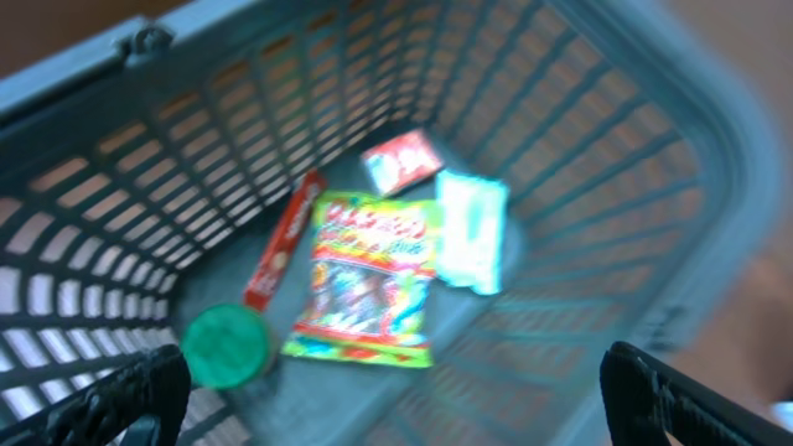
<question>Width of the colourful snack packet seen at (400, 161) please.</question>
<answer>55mm</answer>
